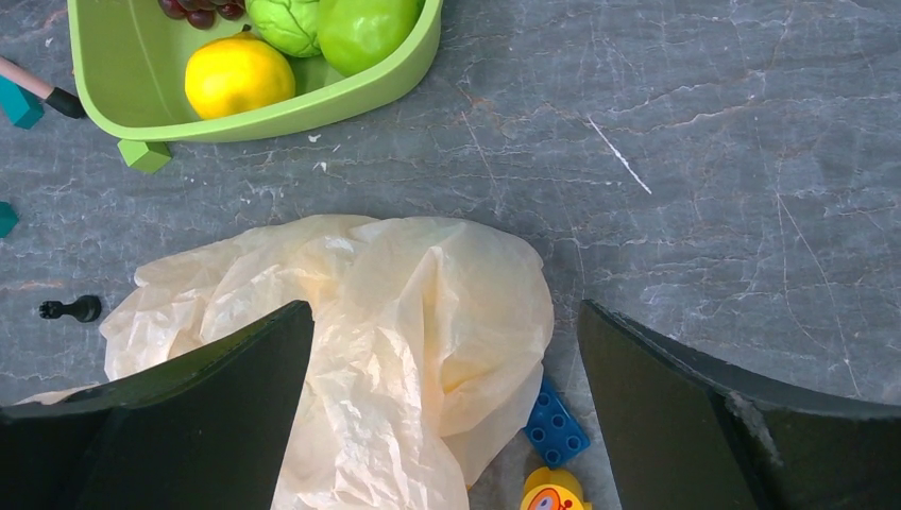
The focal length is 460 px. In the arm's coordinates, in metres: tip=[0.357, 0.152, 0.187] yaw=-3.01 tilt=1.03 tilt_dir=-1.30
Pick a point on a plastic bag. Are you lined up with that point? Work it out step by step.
Plastic bag: pixel (423, 287)
Going straight down, the gripper lands at: (487, 311)
Error right in the picture ≈ -0.029 m
Error up in the picture ≈ 0.012 m
Picture right, in the arm's axes = (cos(yaw), sin(yaw)) = (cos(-3.01), sin(-3.01)) = (-0.991, -0.131)
Picture up, in the arm's axes = (-sin(yaw), cos(yaw)) = (0.131, -0.991)
Move = error right · picture right + error up · picture up = -0.029 · (-0.991, -0.131) + 0.012 · (0.131, -0.991) = (0.030, -0.008) m
New position = tip + move = (0.357, 0.152) + (0.030, -0.008) = (0.387, 0.144) m
Distance to move = √(0.030² + (-0.008)²) = 0.031 m
Lined up (within 0.02 m)? 0.031 ≥ 0.02, so no
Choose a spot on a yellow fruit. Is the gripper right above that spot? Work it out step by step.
Yellow fruit: pixel (239, 77)
Going straight down, the gripper lands at: (487, 311)
Error right in the picture ≈ -0.171 m
Error up in the picture ≈ 0.162 m
Picture right, in the arm's axes = (cos(yaw), sin(yaw)) = (cos(-3.01), sin(-3.01)) = (-0.991, -0.131)
Picture up, in the arm's axes = (-sin(yaw), cos(yaw)) = (0.131, -0.991)
Move = error right · picture right + error up · picture up = -0.171 · (-0.991, -0.131) + 0.162 · (0.131, -0.991) = (0.191, -0.138) m
New position = tip + move = (0.357, 0.152) + (0.191, -0.138) = (0.548, 0.014) m
Distance to move = √(0.191² + (-0.138)²) = 0.236 m
Lined up (within 0.02 m)? 0.236 ≥ 0.02, so no
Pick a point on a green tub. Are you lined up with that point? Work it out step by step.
Green tub: pixel (133, 45)
Going straight down, the gripper lands at: (487, 311)
Error right in the picture ≈ -0.288 m
Error up in the picture ≈ 0.215 m
Picture right, in the arm's axes = (cos(yaw), sin(yaw)) = (cos(-3.01), sin(-3.01)) = (-0.991, -0.131)
Picture up, in the arm's axes = (-sin(yaw), cos(yaw)) = (0.131, -0.991)
Move = error right · picture right + error up · picture up = -0.288 · (-0.991, -0.131) + 0.215 · (0.131, -0.991) = (0.314, -0.175) m
New position = tip + move = (0.357, 0.152) + (0.314, -0.175) = (0.671, -0.023) m
Distance to move = √(0.314² + (-0.175)²) = 0.359 m
Lined up (within 0.02 m)? 0.359 ≥ 0.02, so no
